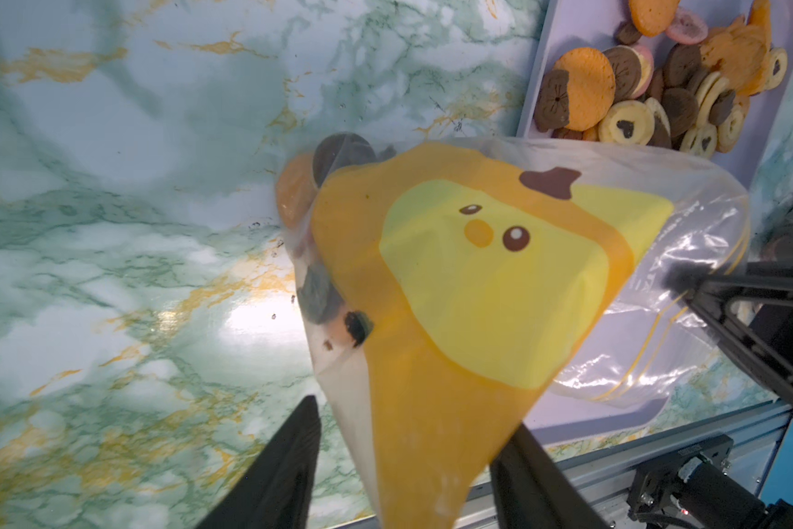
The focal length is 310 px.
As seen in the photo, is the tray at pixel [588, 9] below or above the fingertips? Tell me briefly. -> In the photo, the tray at pixel [588, 9] is above the fingertips.
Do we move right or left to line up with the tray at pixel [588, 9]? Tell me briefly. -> From what I can see, right.
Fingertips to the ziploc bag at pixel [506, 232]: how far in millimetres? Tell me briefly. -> roughly 61 millimeters
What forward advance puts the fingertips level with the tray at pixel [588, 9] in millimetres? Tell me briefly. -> About 167 millimeters, forward only.
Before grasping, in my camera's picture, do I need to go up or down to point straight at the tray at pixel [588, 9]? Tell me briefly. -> Up, in the camera frame.
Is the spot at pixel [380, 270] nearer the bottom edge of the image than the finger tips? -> No.
